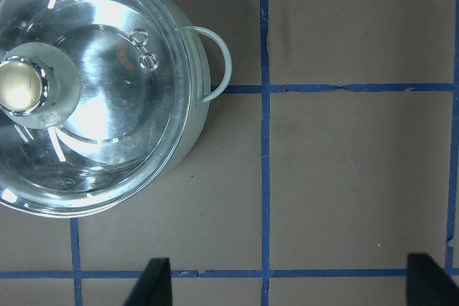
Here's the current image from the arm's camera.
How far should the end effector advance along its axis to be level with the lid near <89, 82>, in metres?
0.236 metres
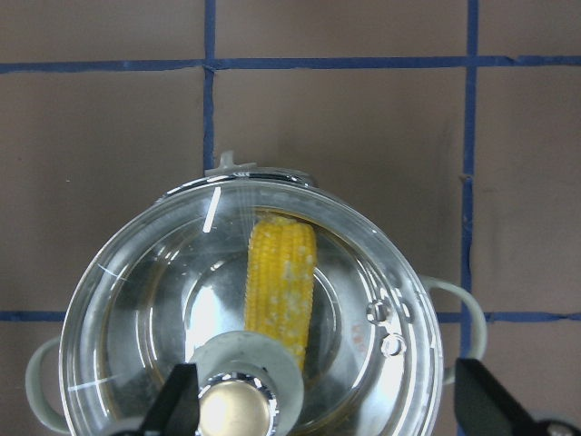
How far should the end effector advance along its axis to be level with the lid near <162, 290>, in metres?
0.182 metres
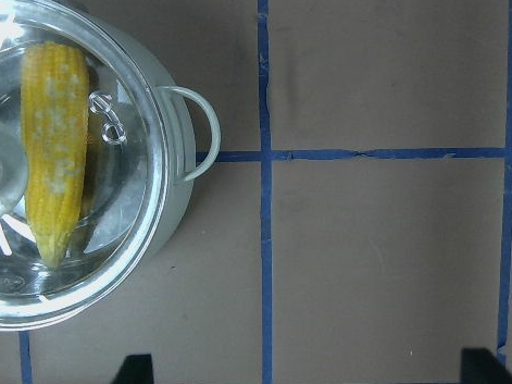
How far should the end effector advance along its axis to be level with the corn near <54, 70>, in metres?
0.241 metres
